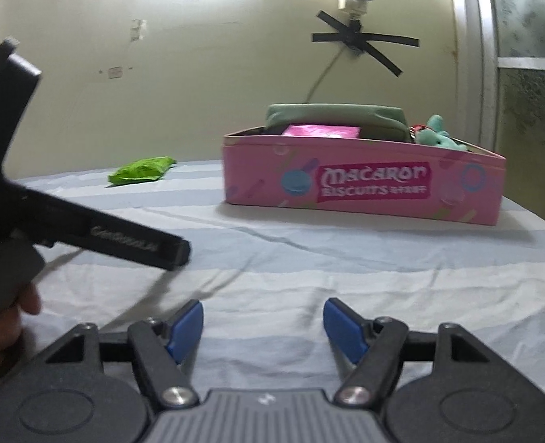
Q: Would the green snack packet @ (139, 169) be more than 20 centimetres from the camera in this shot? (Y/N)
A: Y
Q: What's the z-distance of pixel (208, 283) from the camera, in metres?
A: 0.186
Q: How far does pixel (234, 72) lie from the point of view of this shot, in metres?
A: 0.543
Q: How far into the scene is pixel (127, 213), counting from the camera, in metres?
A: 0.303
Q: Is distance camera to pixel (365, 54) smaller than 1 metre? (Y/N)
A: Y
